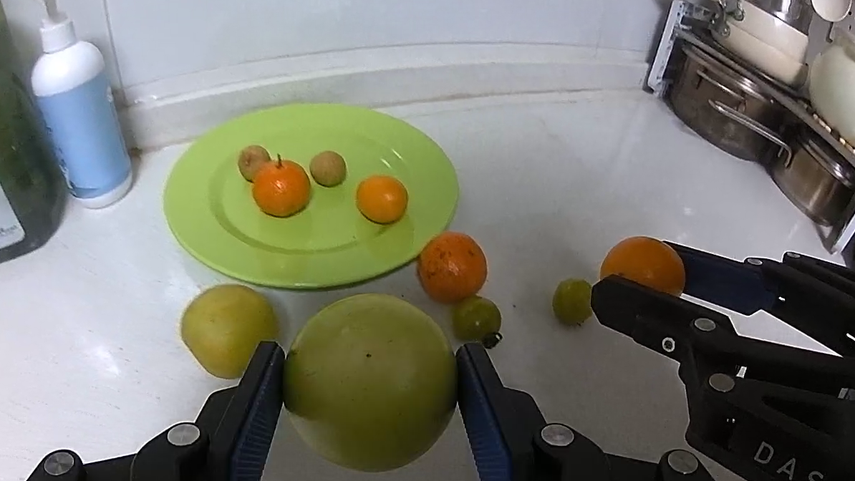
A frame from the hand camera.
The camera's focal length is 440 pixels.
Query: Relative to the green bottle @ [10, 195], does the large round pale-green fruit @ [368, 372] belong to the foreground or the background of the shot?
[A] the background
[B] the foreground
Result: [B] the foreground
Query: If you widened the canvas to add room next to the green bottle @ [10, 195] on the side away from the large round pale-green fruit @ [368, 372], which edge would you extend, right or left?
[A] right
[B] left
Result: [B] left
Query: If the large round pale-green fruit @ [368, 372] and the green bottle @ [10, 195] were towed in a line straight toward the camera, would the green bottle @ [10, 195] be in front?
[A] no
[B] yes
Result: [A] no
Query: Sweeping across the picture rightward, which of the green bottle @ [10, 195] or the large round pale-green fruit @ [368, 372] gets touched first?
[A] the large round pale-green fruit
[B] the green bottle
Result: [B] the green bottle
